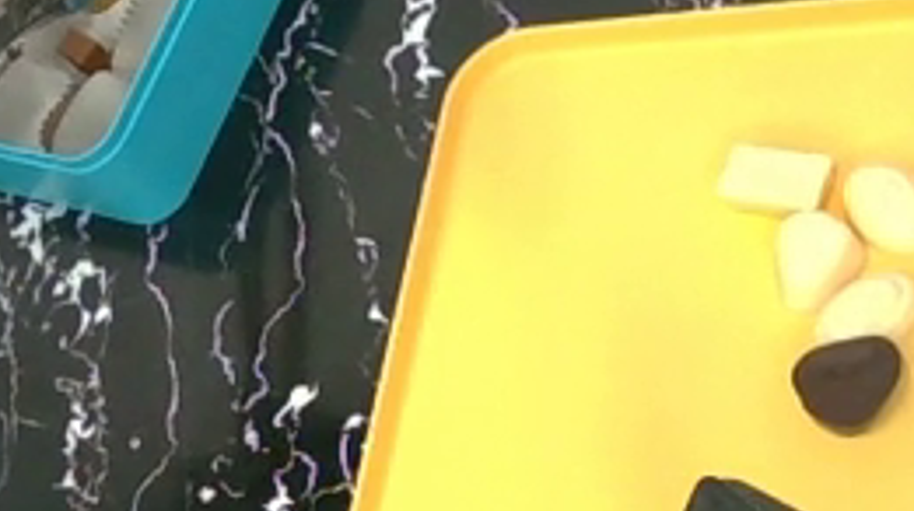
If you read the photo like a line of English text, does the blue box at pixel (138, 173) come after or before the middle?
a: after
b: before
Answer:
b
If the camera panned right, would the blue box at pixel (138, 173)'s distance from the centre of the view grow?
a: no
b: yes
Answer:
b
